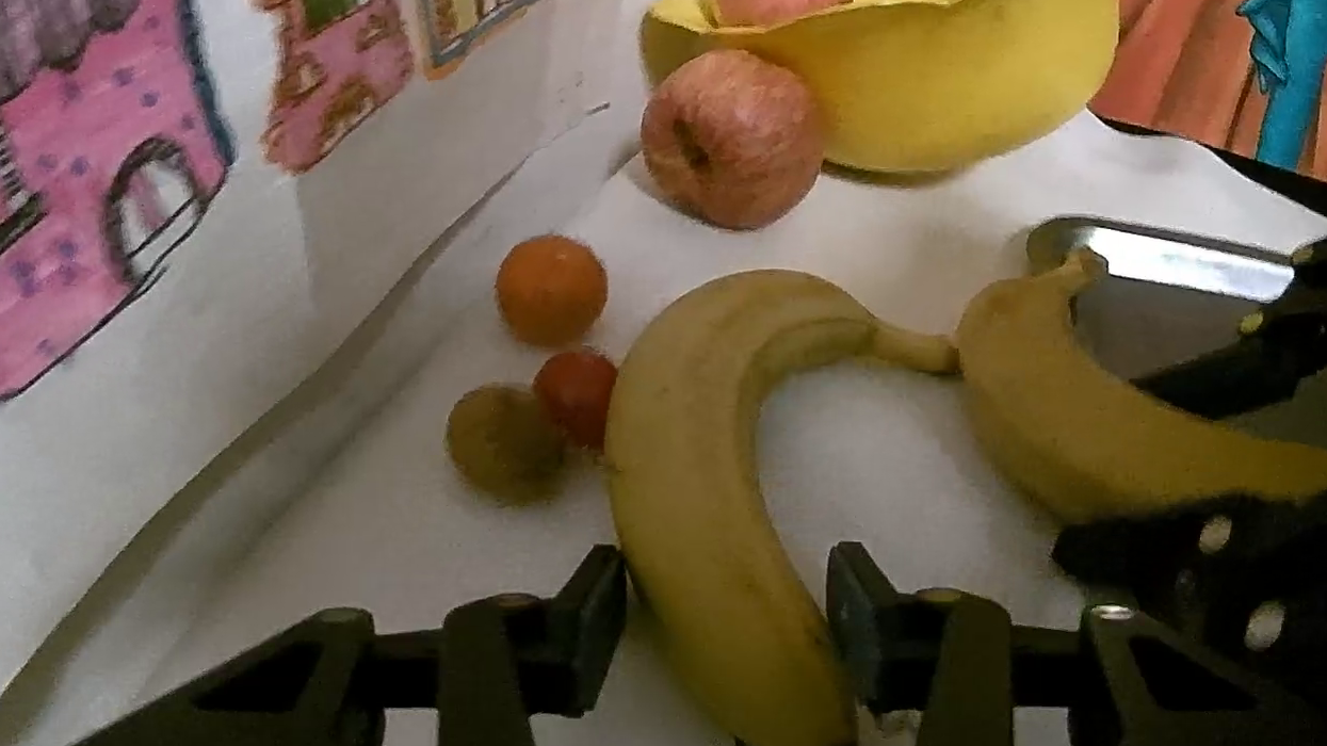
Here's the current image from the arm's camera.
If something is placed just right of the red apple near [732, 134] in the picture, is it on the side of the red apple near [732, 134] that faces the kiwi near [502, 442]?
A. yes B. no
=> B
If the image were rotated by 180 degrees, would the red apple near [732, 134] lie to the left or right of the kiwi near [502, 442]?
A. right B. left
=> B
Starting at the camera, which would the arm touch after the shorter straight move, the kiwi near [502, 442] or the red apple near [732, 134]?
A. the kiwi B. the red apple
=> A
